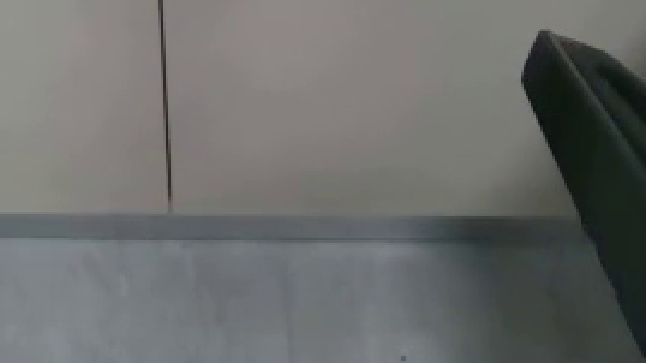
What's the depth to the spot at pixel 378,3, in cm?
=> Depth: 62.8 centimeters.
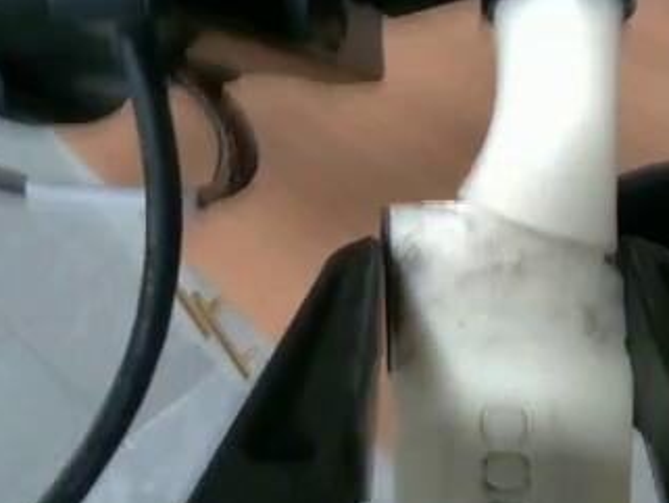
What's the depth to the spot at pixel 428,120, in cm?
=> Depth: 70.4 centimeters.
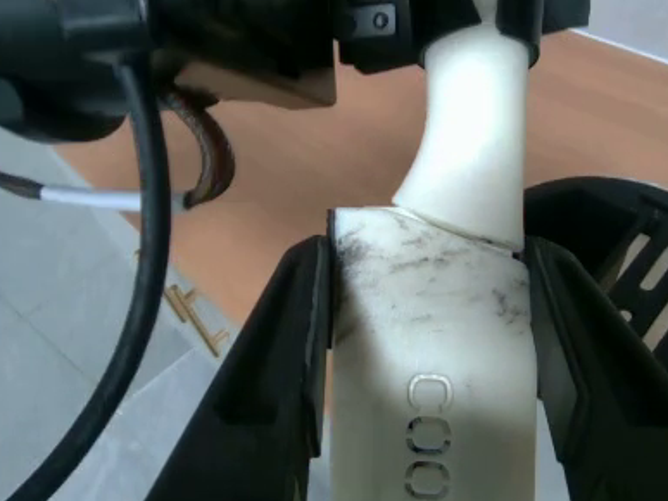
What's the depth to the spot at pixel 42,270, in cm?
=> Depth: 108.5 centimeters.
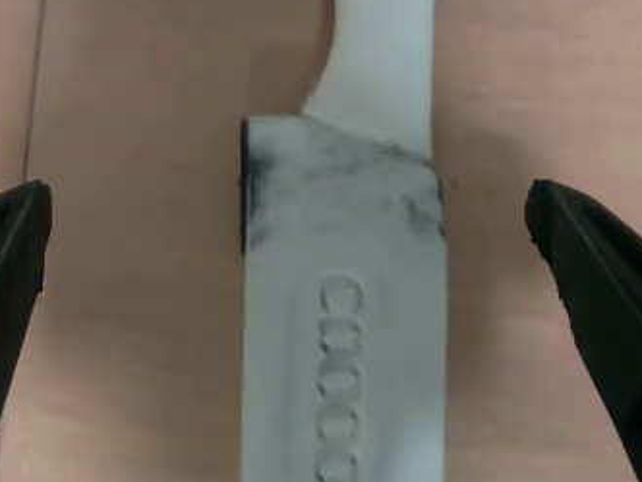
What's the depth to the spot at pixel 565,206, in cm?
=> Depth: 11.9 centimeters.
